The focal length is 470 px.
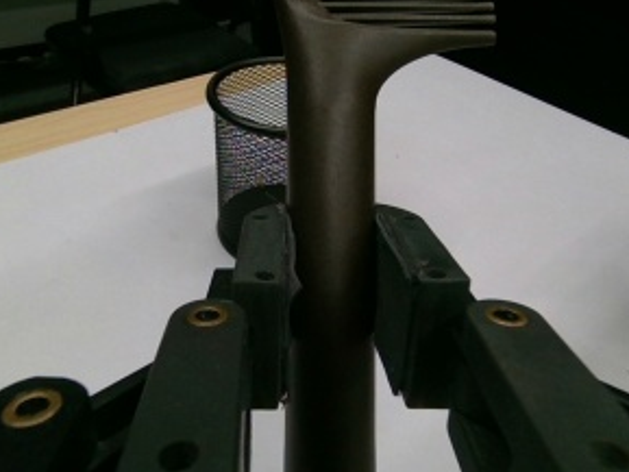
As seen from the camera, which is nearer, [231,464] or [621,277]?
[231,464]

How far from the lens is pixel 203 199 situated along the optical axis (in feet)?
1.102

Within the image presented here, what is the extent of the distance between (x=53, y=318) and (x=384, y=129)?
0.310 metres

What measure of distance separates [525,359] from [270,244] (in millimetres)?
46

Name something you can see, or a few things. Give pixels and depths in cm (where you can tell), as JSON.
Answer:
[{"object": "mesh cup", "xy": [251, 148]}, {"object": "teeth", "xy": [403, 5]}, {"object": "handle", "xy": [331, 255], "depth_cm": 9.5}]

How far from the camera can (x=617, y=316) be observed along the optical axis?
0.292 meters

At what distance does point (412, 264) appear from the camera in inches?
3.26

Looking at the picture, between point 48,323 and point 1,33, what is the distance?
153.5 cm

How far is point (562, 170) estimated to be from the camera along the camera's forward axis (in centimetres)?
41.2

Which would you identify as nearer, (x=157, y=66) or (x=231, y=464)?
(x=231, y=464)

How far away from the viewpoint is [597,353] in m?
0.269

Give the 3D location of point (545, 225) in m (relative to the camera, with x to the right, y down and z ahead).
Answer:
(0.169, -0.008, 0.353)

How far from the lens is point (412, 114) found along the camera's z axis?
0.461m

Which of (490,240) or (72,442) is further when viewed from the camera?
(490,240)

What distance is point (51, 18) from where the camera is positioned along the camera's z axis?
143.1cm

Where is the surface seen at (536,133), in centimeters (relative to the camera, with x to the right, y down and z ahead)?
(21.1, -9.7, 45.9)

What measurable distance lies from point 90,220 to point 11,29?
145.9 centimetres

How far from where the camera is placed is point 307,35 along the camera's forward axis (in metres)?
0.094
